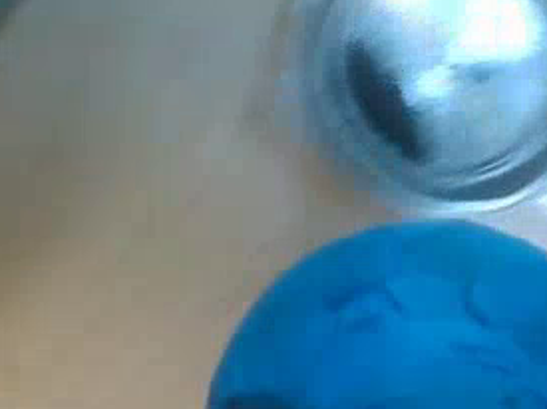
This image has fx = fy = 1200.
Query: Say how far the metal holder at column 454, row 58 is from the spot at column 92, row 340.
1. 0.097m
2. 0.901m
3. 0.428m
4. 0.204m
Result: 1
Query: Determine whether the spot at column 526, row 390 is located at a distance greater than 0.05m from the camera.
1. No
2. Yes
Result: 2
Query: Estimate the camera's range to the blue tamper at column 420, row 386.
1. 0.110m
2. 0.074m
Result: 1
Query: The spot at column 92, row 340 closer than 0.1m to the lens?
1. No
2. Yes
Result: 1
